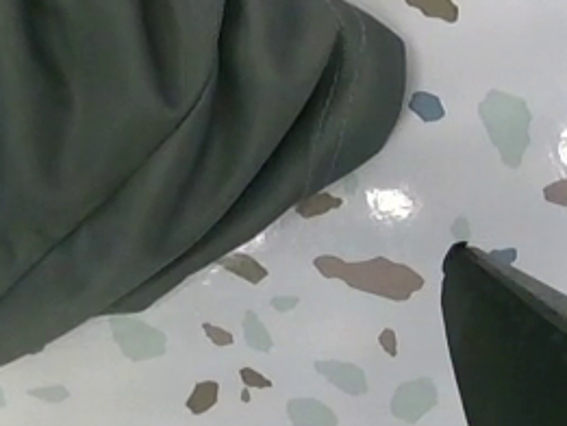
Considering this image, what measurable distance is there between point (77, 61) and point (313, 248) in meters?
0.090

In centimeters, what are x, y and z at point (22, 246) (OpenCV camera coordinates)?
(-7.8, 1.0, 25.1)

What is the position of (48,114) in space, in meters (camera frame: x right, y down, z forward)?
(-0.060, -0.025, 0.214)

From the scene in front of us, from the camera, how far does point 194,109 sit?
21.5 cm

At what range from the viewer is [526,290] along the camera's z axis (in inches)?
4.87

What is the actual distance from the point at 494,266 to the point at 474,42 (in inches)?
4.27

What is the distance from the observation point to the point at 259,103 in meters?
0.220

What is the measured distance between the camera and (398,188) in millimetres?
245

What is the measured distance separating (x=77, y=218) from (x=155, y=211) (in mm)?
23

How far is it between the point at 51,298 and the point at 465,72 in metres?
0.136

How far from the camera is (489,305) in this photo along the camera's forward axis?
13.3 cm

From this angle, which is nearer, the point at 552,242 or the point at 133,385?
the point at 552,242

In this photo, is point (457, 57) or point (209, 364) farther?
point (209, 364)

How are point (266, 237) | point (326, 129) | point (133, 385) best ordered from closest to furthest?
point (326, 129), point (266, 237), point (133, 385)

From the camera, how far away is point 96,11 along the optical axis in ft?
0.676

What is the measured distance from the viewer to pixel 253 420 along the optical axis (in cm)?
27.6

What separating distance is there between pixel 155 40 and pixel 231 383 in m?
0.117

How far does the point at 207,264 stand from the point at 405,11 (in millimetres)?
91

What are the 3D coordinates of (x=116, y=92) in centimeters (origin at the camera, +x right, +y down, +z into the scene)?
(-4.2, -3.0, 21.0)

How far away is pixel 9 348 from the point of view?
0.268 m

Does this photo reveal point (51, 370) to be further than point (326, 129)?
Yes

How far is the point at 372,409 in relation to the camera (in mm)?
266

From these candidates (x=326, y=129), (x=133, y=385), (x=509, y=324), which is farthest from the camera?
(x=133, y=385)
